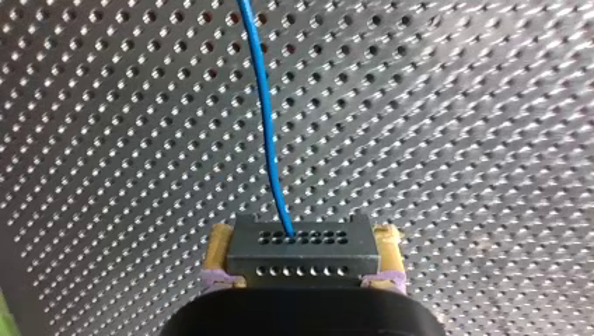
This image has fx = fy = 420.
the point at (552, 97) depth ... 0.311 metres
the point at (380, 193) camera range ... 0.367 metres
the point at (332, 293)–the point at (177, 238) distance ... 0.347 metres
